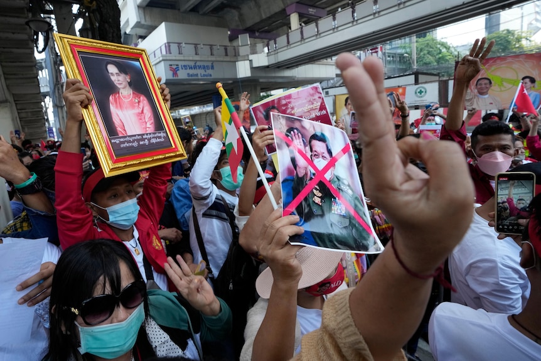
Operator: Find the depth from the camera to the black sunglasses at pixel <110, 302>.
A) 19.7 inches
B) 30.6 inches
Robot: B
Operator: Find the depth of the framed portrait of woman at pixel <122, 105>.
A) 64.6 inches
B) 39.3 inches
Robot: B
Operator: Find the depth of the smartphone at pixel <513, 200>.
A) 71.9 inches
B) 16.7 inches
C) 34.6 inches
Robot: C
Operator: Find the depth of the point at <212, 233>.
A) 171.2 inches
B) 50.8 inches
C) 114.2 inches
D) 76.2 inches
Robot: B
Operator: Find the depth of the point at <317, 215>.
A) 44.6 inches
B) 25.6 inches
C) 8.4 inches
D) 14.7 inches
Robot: B
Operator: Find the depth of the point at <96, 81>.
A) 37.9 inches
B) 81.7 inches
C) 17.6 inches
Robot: A
